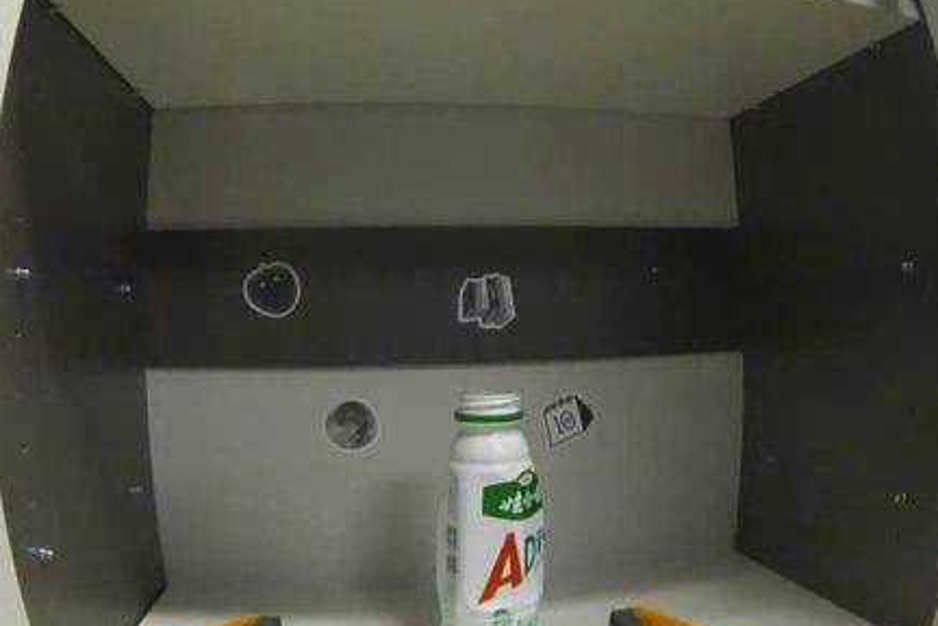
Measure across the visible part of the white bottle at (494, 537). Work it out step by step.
Real size ~ 6.5 cm
Edge pixels: (437, 535), (548, 540)
Apparent size = sqrt((548 - 437)**2 + (540 - 535)**2) = 111 px
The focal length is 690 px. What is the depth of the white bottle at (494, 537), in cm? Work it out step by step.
Depth = focal length * real size / apparent size = 690 * 6.5 / 111 = 40.4 cm
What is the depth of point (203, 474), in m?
0.522
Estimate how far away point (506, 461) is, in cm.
38.2
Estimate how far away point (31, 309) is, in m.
0.309
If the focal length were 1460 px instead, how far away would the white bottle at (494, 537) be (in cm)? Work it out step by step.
Depth = focal length * real size / apparent size = 1460 * 6.5 / 111 = 85.5 cm
